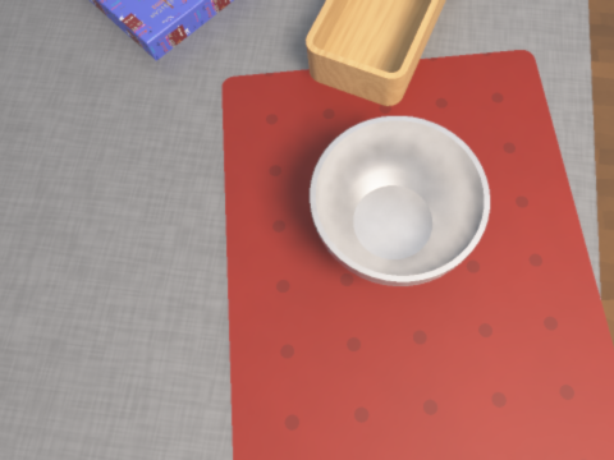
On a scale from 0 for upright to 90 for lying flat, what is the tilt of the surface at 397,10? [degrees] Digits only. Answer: 90
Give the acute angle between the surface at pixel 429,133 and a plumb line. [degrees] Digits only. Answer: 5
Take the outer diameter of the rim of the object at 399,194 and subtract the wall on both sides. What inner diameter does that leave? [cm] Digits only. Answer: 10.8
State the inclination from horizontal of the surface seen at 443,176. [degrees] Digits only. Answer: 56
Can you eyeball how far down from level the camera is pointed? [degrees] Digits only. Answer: 70
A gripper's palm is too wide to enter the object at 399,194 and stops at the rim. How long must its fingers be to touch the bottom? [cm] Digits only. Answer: 5.2
